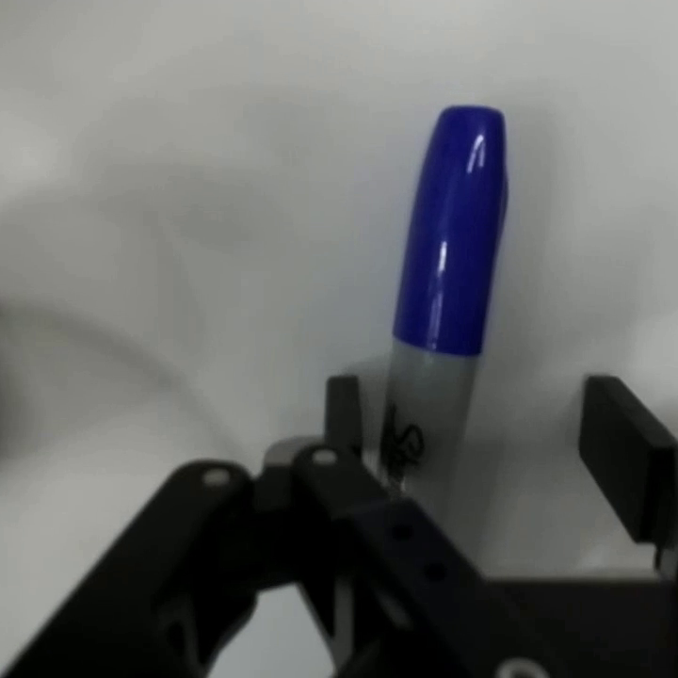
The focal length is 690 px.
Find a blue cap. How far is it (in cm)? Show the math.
Position in the image: (462, 182)
Edge pixels: (434, 350), (477, 106)
Apparent size = √((477 - 434)² + (350 - 106)²) = 248 px
True size ≈ 4.8 cm
Depth = focal length · true size / apparent size = 690 · 4.8 / 248 = 13.4 cm
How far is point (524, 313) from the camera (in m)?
0.157
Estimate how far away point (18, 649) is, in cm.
17.6
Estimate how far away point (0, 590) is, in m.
0.172
